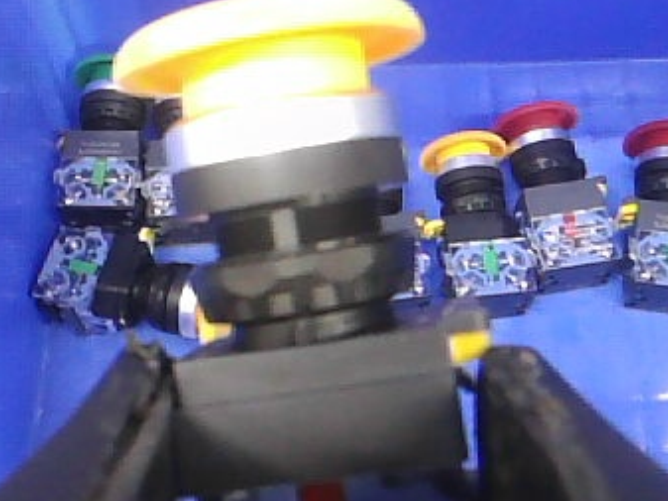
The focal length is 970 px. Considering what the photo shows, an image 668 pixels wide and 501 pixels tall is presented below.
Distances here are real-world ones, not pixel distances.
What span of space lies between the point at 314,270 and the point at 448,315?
18mm

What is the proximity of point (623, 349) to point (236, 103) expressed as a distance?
1.095 ft

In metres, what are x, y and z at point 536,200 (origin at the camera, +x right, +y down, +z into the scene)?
(0.084, -0.021, 0.406)

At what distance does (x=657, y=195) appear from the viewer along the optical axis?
1.341 ft

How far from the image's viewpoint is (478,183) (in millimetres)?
409

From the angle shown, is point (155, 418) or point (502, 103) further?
point (502, 103)

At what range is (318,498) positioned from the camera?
100mm

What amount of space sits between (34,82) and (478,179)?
0.621 ft

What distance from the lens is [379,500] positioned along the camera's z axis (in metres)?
0.100

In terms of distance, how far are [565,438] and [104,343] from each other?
33.9 cm

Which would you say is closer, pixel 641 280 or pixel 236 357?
pixel 236 357

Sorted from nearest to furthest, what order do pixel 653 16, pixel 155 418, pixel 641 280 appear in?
pixel 155 418 < pixel 641 280 < pixel 653 16

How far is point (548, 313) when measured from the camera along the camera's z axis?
0.414m

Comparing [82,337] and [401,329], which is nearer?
[401,329]

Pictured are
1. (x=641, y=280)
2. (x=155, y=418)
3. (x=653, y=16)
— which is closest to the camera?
(x=155, y=418)

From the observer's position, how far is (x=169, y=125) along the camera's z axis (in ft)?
1.381

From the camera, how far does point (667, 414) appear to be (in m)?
0.391

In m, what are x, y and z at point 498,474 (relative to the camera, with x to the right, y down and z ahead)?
(0.017, 0.022, 0.100)

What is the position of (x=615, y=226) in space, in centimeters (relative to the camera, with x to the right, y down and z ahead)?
(11.7, -1.0, 40.5)

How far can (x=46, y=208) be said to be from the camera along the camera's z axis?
0.407 meters

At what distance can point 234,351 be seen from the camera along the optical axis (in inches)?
4.06

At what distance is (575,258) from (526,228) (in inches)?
0.93

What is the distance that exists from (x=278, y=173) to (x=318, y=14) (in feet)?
0.056
